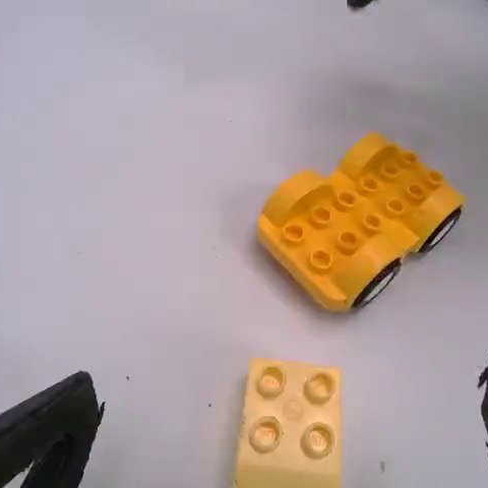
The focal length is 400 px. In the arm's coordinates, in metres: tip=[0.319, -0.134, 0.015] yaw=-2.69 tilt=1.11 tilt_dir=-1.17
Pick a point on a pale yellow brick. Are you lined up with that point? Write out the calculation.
Pale yellow brick: pixel (291, 412)
Where the gripper would land, going straight down: (281, 427)
Gap right in the image ≈ 0.004 m
Gap up in the image ≈ 0.005 m
Image right, in the arm's axes = (cos(yaw), sin(yaw)) = (cos(-2.69), sin(-2.69)) = (-0.900, -0.436)
Image up, in the arm's axes = (-sin(yaw), cos(yaw)) = (0.436, -0.900)
Move = gap right · image right + gap up · image up = 0.004 · (-0.900, -0.436) + 0.005 · (0.436, -0.900) = (-0.001, -0.006) m
Goal = tip + move = (0.319, -0.134) + (-0.001, -0.006) = (0.318, -0.140) m
Distance to move = √((-0.001)² + (-0.006)²) = 0.006 m
Lined up (within 0.02 m)? 0.006 < 0.02, so yes
